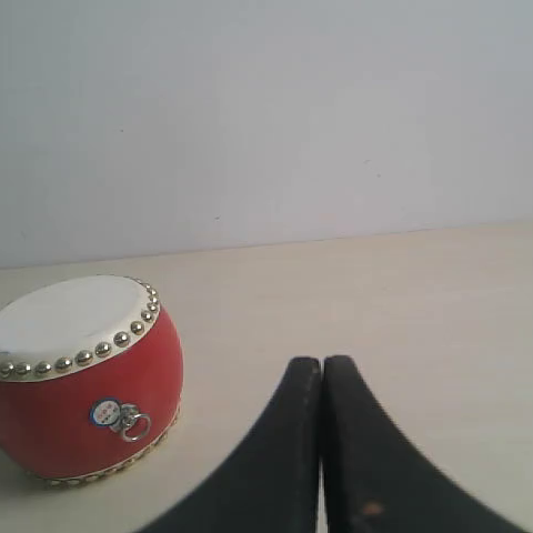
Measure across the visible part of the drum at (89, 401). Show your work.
Physical span ≈ 14.2 cm
Opposite edges: (44, 288), (117, 470)
Apparent span = √((117 - 44)² + (470 - 288)²) = 196 px
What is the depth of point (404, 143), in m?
0.660
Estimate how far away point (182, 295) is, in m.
0.606
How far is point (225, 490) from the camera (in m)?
0.069
